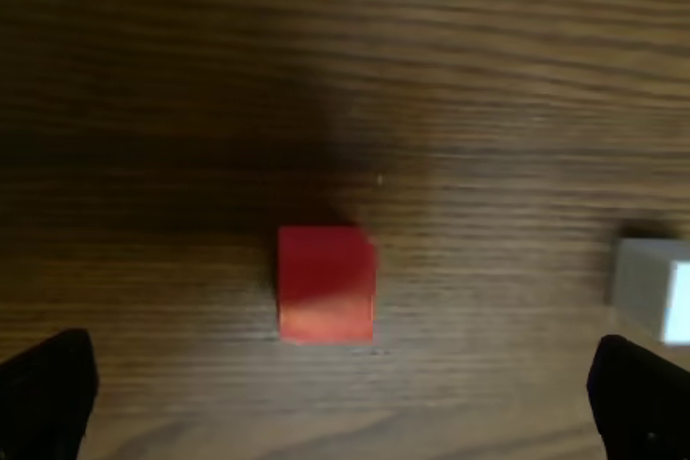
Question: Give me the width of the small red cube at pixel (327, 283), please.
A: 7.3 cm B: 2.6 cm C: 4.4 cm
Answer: B

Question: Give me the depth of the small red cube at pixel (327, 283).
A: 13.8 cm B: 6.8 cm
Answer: A

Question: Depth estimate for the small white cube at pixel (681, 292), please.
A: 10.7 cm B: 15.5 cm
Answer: B

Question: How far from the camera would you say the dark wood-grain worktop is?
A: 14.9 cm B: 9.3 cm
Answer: A

